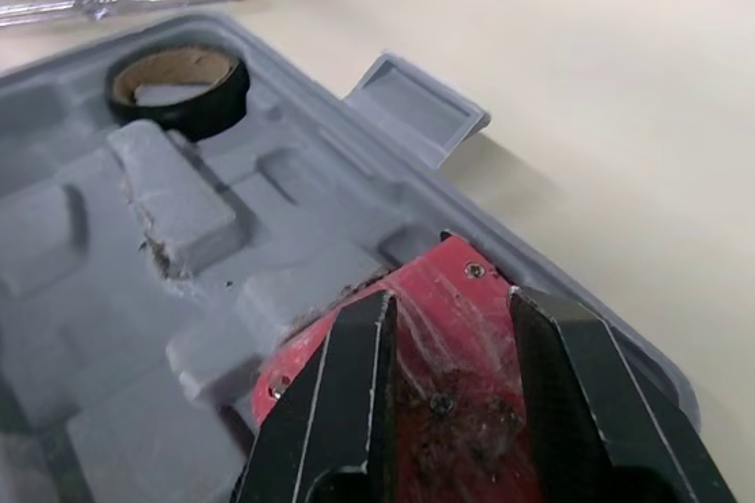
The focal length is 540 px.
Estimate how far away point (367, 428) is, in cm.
6.3
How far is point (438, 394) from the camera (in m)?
0.095
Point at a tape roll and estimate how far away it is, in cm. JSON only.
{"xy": [212, 71], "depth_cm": 17.7}
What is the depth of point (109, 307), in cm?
12.4
